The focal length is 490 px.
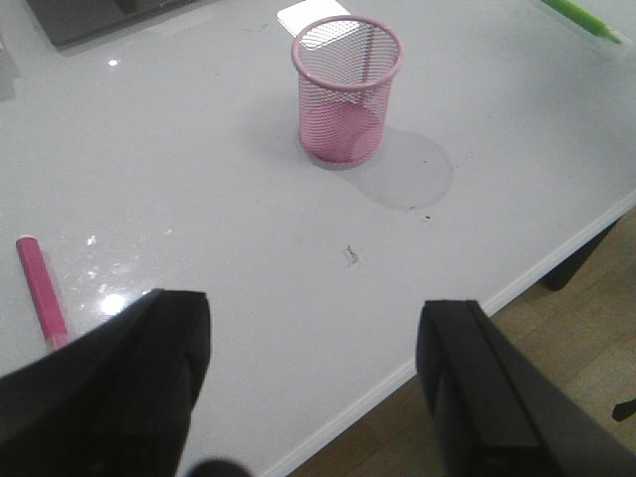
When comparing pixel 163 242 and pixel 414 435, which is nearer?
pixel 163 242

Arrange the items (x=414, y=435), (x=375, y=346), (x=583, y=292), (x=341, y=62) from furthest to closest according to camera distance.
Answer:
(x=583, y=292)
(x=414, y=435)
(x=341, y=62)
(x=375, y=346)

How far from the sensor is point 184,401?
88mm

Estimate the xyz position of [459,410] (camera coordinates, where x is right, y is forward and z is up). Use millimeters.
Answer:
(23, 82, -32)

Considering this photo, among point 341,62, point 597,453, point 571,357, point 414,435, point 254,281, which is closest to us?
point 597,453

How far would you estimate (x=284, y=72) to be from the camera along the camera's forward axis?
20.46 inches

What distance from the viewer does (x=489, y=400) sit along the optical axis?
78mm

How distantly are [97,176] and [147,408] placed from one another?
0.413 metres

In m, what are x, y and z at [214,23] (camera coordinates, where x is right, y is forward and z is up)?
(-0.120, 0.564, 0.222)

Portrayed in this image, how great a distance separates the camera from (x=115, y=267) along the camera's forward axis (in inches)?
15.49

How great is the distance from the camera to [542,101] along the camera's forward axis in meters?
0.497

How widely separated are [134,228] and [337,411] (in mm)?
224

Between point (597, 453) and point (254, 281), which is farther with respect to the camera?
point (254, 281)

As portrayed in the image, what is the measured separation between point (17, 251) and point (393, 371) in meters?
0.314

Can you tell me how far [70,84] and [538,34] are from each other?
20.16 inches

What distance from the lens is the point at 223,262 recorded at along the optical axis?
15.57 inches

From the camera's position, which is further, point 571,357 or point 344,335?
point 571,357

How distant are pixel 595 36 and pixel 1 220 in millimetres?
632

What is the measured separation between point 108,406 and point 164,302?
0.102 feet

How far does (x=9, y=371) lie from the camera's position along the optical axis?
348 mm

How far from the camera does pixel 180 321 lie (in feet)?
0.322

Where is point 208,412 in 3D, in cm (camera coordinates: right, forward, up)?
(-7.5, 33.2, -13.3)

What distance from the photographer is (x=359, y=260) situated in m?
0.397
